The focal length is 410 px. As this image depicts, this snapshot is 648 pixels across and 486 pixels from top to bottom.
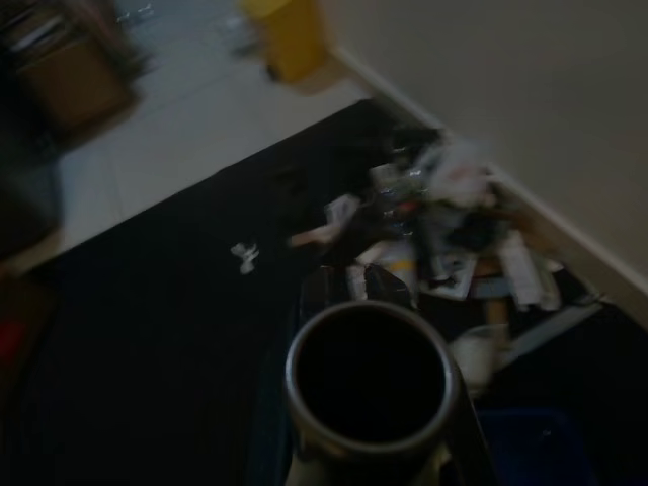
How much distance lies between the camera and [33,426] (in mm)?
952

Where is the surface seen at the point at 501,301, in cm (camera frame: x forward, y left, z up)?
(87.6, -38.6, -11.9)

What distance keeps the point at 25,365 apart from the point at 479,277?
1.144 m

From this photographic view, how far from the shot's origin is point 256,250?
1.094 metres

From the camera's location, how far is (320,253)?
40.74 inches

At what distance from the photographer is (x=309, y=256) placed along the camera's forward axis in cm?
104.3

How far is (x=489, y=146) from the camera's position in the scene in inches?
36.51

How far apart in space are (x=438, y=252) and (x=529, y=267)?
0.194 meters

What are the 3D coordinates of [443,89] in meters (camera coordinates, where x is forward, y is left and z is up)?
(0.963, -0.288, 0.372)

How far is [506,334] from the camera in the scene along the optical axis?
84.1 cm

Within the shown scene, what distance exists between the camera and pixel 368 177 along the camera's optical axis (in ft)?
3.526

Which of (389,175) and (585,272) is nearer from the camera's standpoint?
(585,272)

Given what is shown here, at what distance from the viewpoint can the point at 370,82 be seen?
1.237m

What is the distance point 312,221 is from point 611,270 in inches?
26.74

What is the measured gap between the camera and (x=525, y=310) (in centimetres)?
86.4

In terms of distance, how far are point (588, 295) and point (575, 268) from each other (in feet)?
0.197

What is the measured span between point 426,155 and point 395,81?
0.247 metres

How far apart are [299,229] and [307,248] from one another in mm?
67

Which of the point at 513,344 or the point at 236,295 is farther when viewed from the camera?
the point at 236,295

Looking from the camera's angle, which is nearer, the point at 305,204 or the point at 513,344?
the point at 513,344

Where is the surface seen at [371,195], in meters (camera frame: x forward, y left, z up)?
(1.065, -0.126, 0.131)
